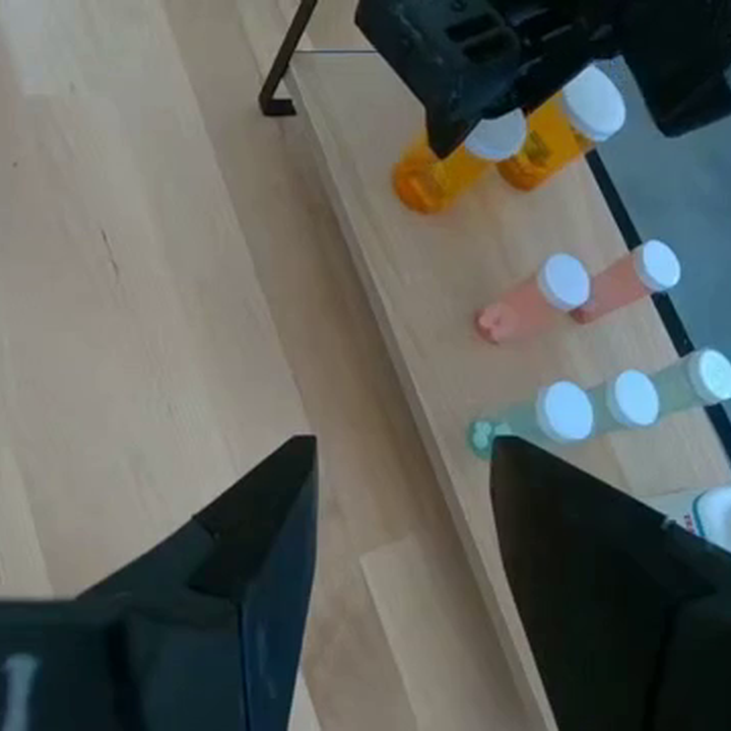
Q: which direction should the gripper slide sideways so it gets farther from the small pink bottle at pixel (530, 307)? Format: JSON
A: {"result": "left"}
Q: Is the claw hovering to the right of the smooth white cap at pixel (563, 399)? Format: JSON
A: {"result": false}
